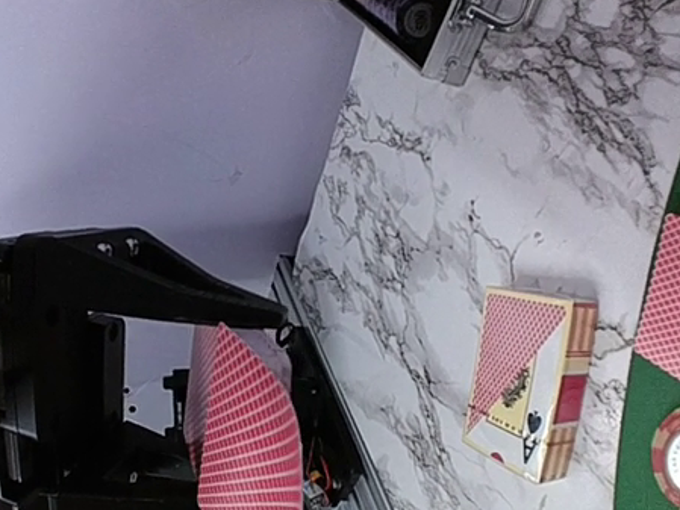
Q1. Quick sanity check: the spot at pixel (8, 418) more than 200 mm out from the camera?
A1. No

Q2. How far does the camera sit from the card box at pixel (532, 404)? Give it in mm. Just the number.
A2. 238

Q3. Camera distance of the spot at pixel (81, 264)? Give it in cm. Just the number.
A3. 14.7

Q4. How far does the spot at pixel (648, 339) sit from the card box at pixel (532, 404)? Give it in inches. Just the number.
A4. 2.6

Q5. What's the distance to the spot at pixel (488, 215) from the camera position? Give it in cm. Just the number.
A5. 31.3

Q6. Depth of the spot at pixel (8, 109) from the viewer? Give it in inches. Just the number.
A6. 17.6

